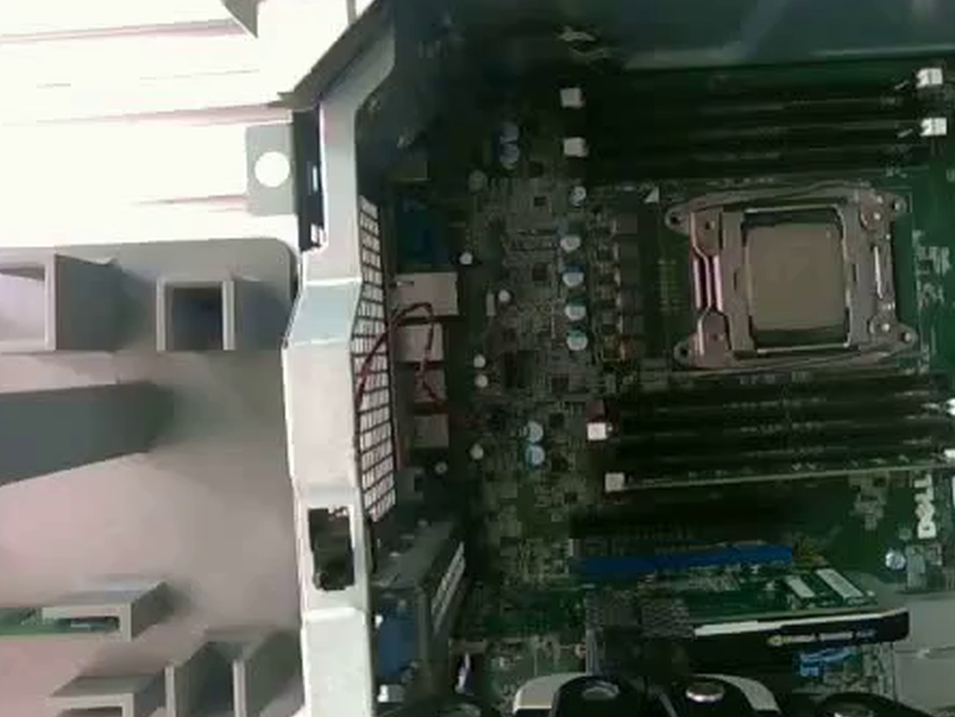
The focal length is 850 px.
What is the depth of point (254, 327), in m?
0.356
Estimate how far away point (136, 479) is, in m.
0.362
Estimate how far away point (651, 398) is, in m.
0.354
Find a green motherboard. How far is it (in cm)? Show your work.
Pixel: (893, 454)
Edge pixels: (745, 70), (783, 688)
Size in pixels = √((783 - 745)² + (688 - 70)²) = 619 px
True size ≈ 25.9 cm
Distance from the camera = focal length · true size / size in pixels = 850 · 25.9 / 619 = 35.6 cm
